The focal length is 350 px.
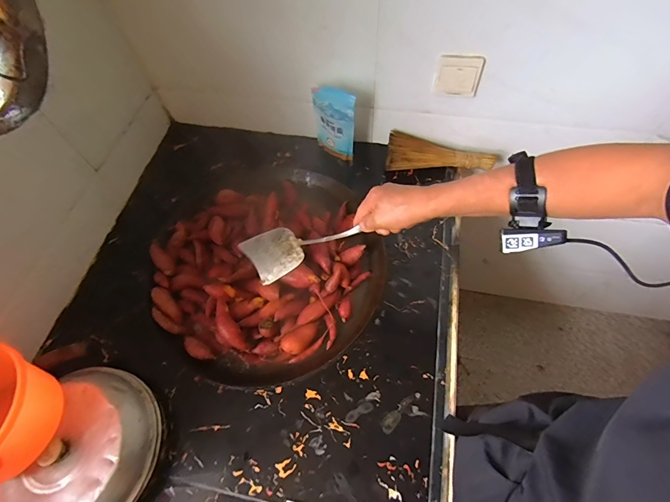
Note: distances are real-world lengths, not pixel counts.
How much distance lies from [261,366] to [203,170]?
20.76 inches

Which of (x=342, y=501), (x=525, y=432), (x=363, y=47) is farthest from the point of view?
(x=363, y=47)

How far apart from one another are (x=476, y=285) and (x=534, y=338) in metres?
0.29

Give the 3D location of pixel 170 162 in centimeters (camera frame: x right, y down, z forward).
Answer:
(-42.6, -22.9, 91.8)

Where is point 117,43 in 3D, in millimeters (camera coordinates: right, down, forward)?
(-494, -471, 804)

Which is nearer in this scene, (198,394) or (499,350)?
(198,394)

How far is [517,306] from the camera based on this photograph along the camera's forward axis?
1462 millimetres

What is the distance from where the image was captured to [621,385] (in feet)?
4.26

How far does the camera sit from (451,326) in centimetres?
67.4

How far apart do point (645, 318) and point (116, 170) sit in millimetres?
1899

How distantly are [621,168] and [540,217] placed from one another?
0.281 ft

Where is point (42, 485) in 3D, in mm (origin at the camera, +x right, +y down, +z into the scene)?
(-431, 346, 522)

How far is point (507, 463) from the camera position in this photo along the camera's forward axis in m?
0.39

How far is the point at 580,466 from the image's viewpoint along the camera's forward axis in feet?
1.00

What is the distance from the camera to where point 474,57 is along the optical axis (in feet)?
2.23

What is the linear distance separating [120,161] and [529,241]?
33.52 inches

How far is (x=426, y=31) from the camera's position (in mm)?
656

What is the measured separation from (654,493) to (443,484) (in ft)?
1.38

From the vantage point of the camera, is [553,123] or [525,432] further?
[553,123]

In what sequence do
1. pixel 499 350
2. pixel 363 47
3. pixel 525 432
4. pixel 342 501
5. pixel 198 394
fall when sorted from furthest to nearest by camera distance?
pixel 499 350
pixel 363 47
pixel 198 394
pixel 342 501
pixel 525 432

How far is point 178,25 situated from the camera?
2.527 ft

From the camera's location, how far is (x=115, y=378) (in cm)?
61.1

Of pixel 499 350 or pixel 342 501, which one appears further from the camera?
pixel 499 350
